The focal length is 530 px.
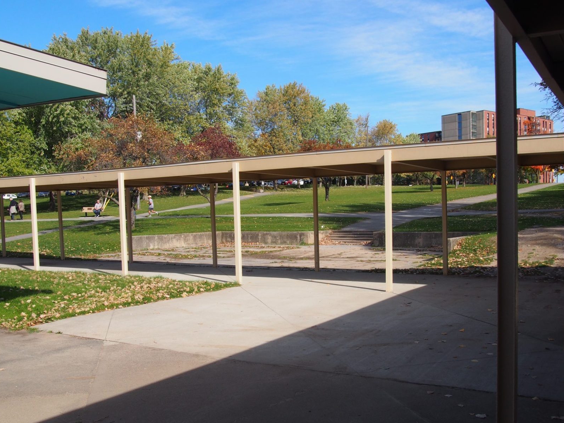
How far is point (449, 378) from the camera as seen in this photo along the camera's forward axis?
5753 millimetres

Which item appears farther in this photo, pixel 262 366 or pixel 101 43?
pixel 101 43

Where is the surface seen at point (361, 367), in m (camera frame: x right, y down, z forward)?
(0.95, 1.86, 6.28)

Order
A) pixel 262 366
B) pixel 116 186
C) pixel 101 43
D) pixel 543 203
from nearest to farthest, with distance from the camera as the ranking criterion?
pixel 262 366 → pixel 116 186 → pixel 543 203 → pixel 101 43

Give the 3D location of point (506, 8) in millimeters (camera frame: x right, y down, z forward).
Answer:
(1333, -1209, 3092)

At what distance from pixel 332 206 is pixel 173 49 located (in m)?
24.7

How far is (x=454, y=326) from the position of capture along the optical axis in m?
8.06

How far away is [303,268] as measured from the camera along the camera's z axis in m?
16.6

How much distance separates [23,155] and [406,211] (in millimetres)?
28468

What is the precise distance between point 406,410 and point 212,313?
5418mm

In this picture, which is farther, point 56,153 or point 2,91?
point 56,153

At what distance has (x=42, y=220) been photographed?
35.2 meters

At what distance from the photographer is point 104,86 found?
6710mm

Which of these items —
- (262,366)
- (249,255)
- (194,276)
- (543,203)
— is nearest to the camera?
(262,366)

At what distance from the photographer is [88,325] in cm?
910

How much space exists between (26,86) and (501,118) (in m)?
5.73

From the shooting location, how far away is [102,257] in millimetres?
21803

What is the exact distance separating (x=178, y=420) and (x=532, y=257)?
44.2 feet

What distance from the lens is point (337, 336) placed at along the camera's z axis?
25.6ft

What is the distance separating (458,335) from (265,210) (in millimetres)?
31909

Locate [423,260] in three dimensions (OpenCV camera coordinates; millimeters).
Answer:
(4729, 1638, 17454)

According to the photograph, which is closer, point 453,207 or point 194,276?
point 194,276

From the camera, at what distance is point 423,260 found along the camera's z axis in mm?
17579
